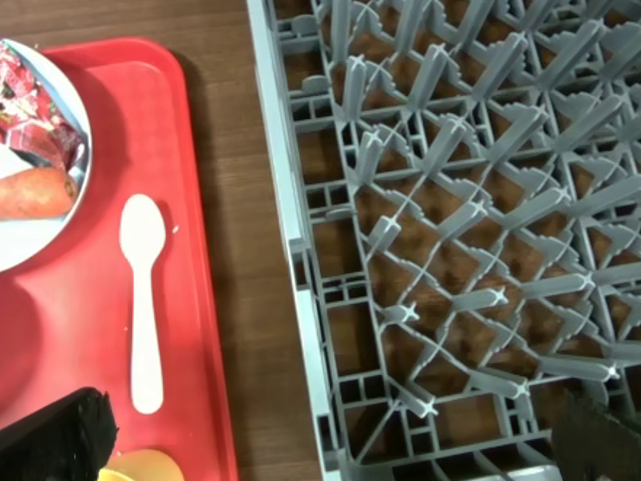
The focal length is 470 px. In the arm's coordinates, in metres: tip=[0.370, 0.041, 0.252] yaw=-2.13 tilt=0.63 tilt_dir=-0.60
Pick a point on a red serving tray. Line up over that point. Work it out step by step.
Red serving tray: pixel (54, 304)
Where the gripper would land: (321, 364)
Offset right in the image ≈ -0.201 m
Offset up in the image ≈ 0.036 m
Image right, in the arm's axes = (cos(yaw), sin(yaw)) = (cos(-2.13), sin(-2.13)) = (-0.531, -0.848)
Image up, in the arm's axes = (-sin(yaw), cos(yaw)) = (0.848, -0.531)
Move = offset right × image right + offset up × image up = -0.201 × (-0.531, -0.848) + 0.036 × (0.848, -0.531) = (0.137, 0.151) m
New position = tip + move = (0.370, 0.041) + (0.137, 0.151) = (0.507, 0.192) m
Length of the move = √(0.137² + 0.151²) = 0.204 m
Already lined up (within 0.02 m)? 0.204 ≥ 0.02, so no
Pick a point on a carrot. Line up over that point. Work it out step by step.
Carrot: pixel (32, 195)
Where the gripper would land: (321, 364)
Offset right in the image ≈ -0.203 m
Offset up in the image ≈ 0.109 m
Image right, in the arm's axes = (cos(yaw), sin(yaw)) = (cos(-2.13), sin(-2.13)) = (-0.531, -0.848)
Image up, in the arm's axes = (-sin(yaw), cos(yaw)) = (0.848, -0.531)
Move = offset right × image right + offset up × image up = -0.203 × (-0.531, -0.848) + 0.109 × (0.848, -0.531) = (0.200, 0.114) m
New position = tip + move = (0.370, 0.041) + (0.200, 0.114) = (0.570, 0.155) m
Length of the move = √(0.200² + 0.114²) = 0.230 m
Already lined up (within 0.02 m)? 0.230 ≥ 0.02, so no
